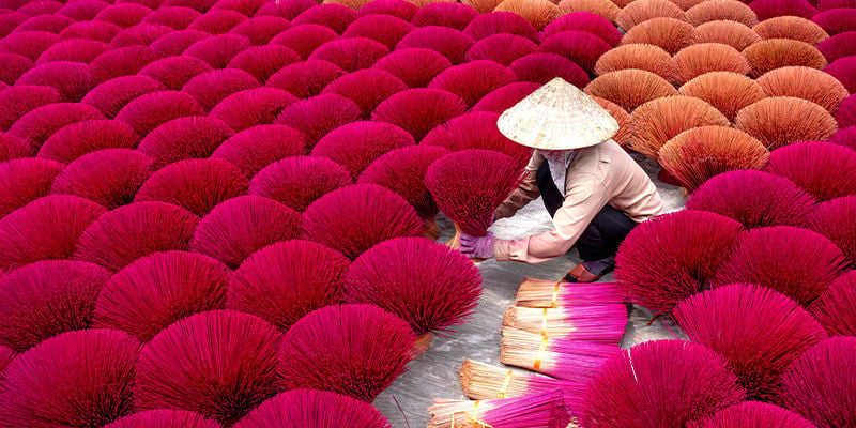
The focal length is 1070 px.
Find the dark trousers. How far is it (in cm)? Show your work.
Pixel: (596, 230)
Edges: (537, 171), (614, 265)
Size in pixels = √((614 − 537)² + (265 − 171)²) = 122 px
Physical size ≈ 43.4 cm
Depth = focal length × physical size ÷ size in pixels = 1070 × 43.4 ÷ 122 = 380.6 cm
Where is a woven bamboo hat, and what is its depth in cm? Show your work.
Pixel: (558, 119)
Edges: (499, 119), (617, 122)
Size in pixels = √((617 − 499)² + (122 − 119)²) = 118 px
Physical size ≈ 39.8 cm
Depth = focal length × physical size ÷ size in pixels = 1070 × 39.8 ÷ 118 = 360.9 cm
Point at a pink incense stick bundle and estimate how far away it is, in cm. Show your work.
Pixel: (750, 332)
Edges: (678, 304), (803, 351)
Size in pixels = √((803 − 678)² + (351 − 304)²) = 134 px
Physical size ≈ 38.1 cm
Depth = focal length × physical size ÷ size in pixels = 1070 × 38.1 ÷ 134 = 304.2 cm
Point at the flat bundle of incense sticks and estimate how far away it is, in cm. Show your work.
Pixel: (571, 322)
Edges: (503, 319), (626, 324)
Size in pixels = √((626 − 503)² + (324 − 319)²) = 123 px
Physical size ≈ 40.8 cm
Depth = focal length × physical size ÷ size in pixels = 1070 × 40.8 ÷ 123 = 354.9 cm
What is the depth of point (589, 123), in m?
3.573
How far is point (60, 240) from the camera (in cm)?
363.8
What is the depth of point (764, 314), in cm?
309.7
